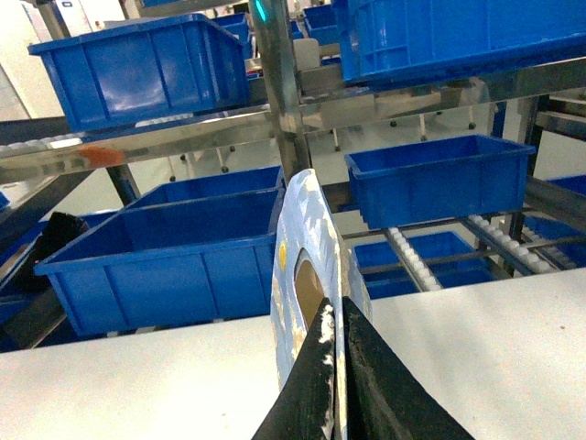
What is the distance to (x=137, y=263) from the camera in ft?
2.243

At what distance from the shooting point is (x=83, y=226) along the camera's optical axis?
1.172 meters

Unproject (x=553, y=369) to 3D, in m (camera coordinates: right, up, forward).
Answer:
(0.326, -0.187, 0.473)

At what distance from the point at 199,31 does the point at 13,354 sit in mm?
685

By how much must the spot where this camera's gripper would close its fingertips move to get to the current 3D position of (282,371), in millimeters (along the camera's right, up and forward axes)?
(-18, -49, 80)

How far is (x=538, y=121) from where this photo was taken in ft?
3.581

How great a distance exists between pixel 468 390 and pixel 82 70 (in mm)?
861

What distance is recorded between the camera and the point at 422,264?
32.15 inches

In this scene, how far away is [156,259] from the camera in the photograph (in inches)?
26.75

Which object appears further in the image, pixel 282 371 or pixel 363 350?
pixel 282 371

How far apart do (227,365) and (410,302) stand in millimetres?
311

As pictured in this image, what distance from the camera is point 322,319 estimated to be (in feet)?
0.277

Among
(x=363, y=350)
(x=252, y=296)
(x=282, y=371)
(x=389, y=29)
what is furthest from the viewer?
(x=252, y=296)

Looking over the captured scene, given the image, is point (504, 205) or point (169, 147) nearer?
point (169, 147)

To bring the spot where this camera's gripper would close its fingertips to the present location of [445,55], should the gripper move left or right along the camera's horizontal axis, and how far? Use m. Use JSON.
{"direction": "right", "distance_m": 0.160}

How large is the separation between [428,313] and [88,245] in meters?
0.742

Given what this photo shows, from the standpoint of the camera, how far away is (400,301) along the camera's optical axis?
0.612 metres

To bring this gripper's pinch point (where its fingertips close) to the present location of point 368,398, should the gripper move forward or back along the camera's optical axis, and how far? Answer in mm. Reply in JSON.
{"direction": "back", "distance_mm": 28}

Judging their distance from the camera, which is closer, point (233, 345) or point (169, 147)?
point (169, 147)

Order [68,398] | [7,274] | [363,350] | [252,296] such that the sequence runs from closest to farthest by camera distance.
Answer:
[363,350] < [68,398] < [252,296] < [7,274]

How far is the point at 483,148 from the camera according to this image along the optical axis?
1.150 meters

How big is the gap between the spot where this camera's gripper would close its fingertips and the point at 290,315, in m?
0.073

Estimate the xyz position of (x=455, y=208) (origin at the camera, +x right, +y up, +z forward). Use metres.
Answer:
(0.420, 0.047, 1.007)

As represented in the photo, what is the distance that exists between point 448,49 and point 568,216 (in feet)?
2.350

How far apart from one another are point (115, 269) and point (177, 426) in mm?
326

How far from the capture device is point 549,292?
0.578 meters

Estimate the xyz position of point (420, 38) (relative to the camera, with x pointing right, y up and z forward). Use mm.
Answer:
(138, 217, 427)
